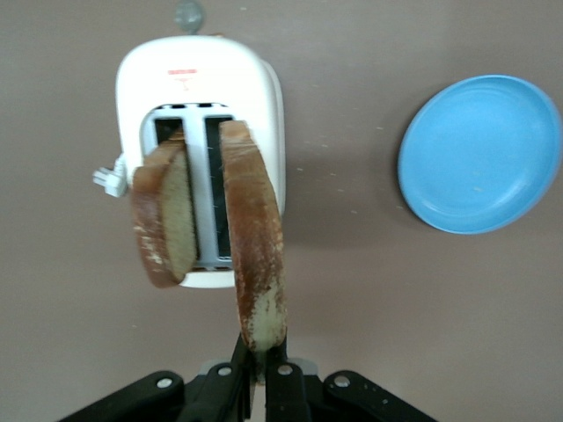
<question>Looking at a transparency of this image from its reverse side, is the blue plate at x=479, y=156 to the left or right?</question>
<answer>Left.</answer>
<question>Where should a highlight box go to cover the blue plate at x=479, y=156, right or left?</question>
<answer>Right.</answer>
